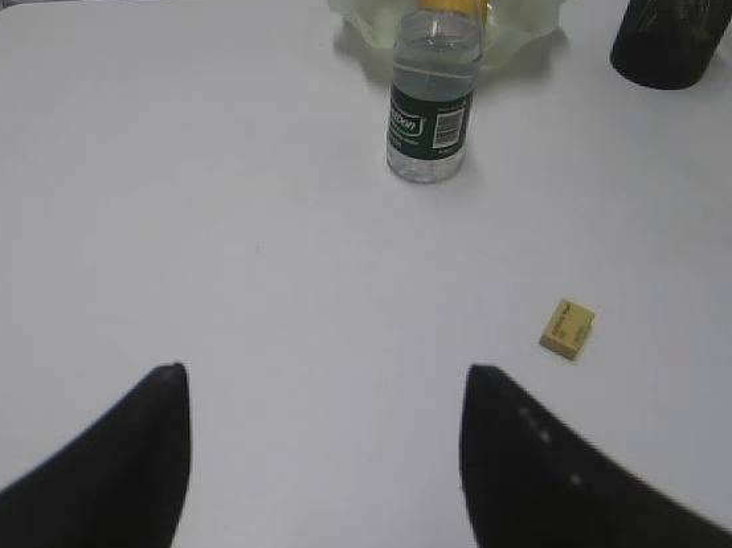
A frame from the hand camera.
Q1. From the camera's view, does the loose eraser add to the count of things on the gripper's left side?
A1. No.

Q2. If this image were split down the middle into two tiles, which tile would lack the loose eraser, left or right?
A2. Left.

